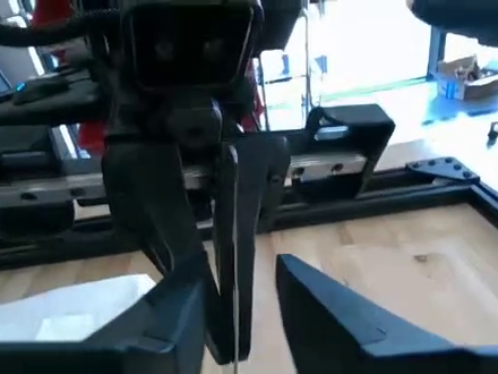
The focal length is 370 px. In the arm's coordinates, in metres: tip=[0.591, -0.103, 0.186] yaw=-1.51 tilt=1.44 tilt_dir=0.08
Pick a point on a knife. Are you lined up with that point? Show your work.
Knife: at (234, 297)
Where the gripper would land, going straight down: (255, 316)
Offset right in the picture ~ -0.006 m
Offset up in the picture ~ 0.002 m
Picture right, in the arm's axes = (cos(yaw), sin(yaw)) = (cos(-1.51), sin(-1.51)) = (0.061, -0.998)
Picture up, in the arm's axes = (-sin(yaw), cos(yaw)) = (0.998, 0.061)
Move = offset right * picture right + offset up * picture up = -0.006 * (0.061, -0.998) + 0.002 * (0.998, 0.061) = (0.002, 0.006) m
Goal = tip + move = (0.591, -0.103) + (0.002, 0.006) = (0.593, -0.097) m
Distance to move = sqrt(0.002**2 + 0.006**2) = 0.006 m
Lined up (within 0.02 m)? 0.006 < 0.02, so yes
